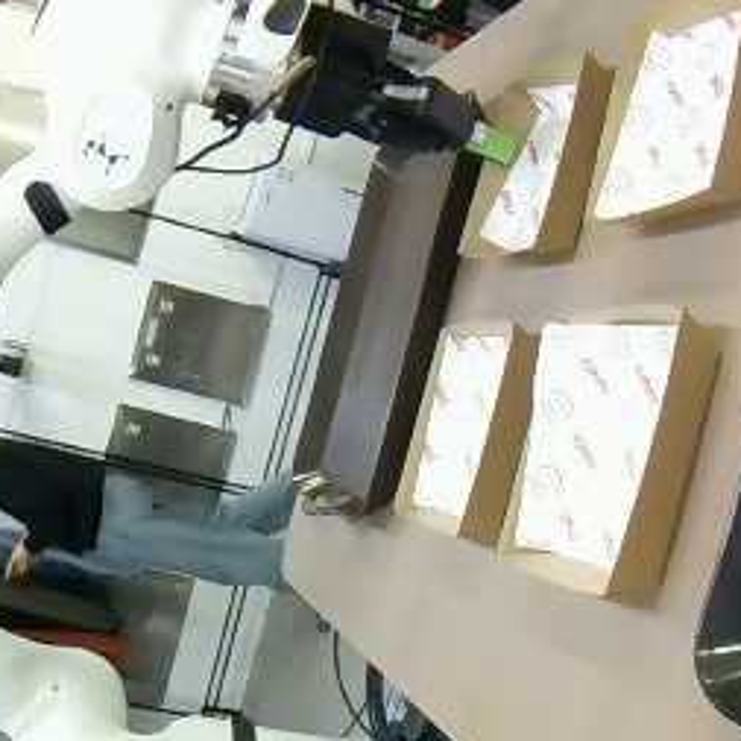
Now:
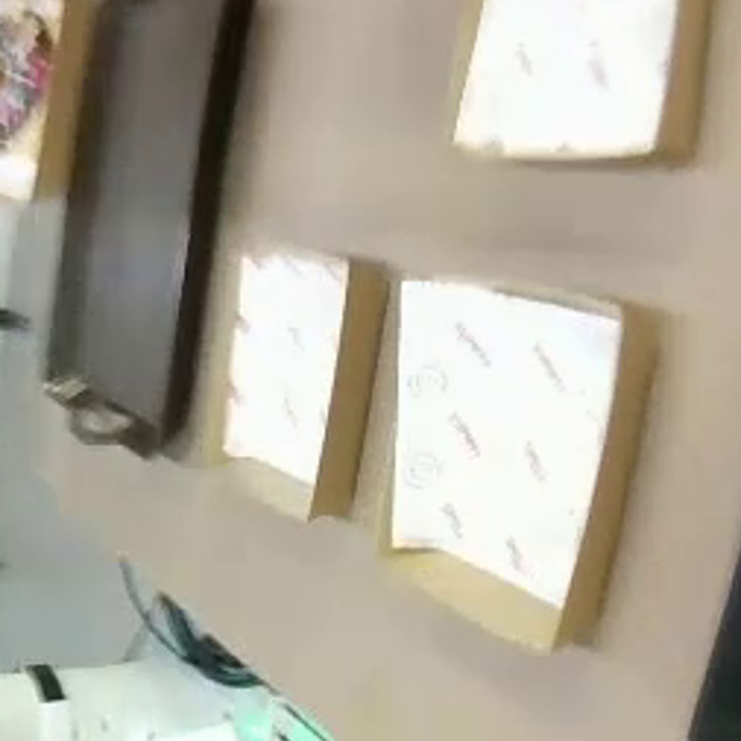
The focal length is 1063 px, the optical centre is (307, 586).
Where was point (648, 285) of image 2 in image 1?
[718, 308]
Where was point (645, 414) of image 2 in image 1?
[707, 408]
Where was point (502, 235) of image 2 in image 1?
[627, 293]
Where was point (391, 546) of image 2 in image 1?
[514, 545]
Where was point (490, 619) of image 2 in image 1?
[572, 586]
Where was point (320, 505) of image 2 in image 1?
[468, 525]
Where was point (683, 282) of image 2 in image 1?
[740, 299]
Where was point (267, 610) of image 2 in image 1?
[426, 640]
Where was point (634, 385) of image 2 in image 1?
[697, 382]
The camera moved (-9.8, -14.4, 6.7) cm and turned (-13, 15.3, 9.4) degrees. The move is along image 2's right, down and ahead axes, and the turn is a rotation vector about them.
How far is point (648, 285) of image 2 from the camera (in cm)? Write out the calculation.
Match in image 1: (718, 308)
Lens distortion: too large to triangulate
Depth ~ 39.9 cm
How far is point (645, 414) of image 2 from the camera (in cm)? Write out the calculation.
Match in image 1: (707, 408)
Lens distortion: too large to triangulate
Depth ~ 40.6 cm
